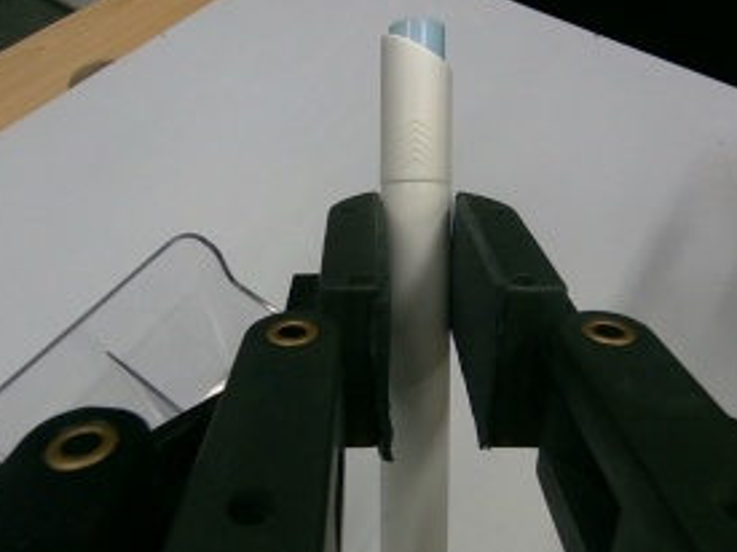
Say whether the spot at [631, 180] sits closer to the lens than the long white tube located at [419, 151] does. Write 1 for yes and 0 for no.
0
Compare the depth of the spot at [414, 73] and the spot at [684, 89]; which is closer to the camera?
The nearer to the camera, of the spot at [414, 73] and the spot at [684, 89], is the spot at [414, 73].
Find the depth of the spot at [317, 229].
In camera coordinates, the spot at [317, 229] has a depth of 13 inches.
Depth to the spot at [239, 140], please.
The spot at [239, 140] is at a depth of 14 inches.
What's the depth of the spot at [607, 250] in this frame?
The spot at [607, 250] lies at roughly 13 inches from the camera.
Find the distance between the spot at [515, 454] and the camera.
The spot at [515, 454] has a depth from the camera of 10 inches.
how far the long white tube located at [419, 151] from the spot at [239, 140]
The distance separating the long white tube located at [419, 151] and the spot at [239, 140] is roughly 12 inches.
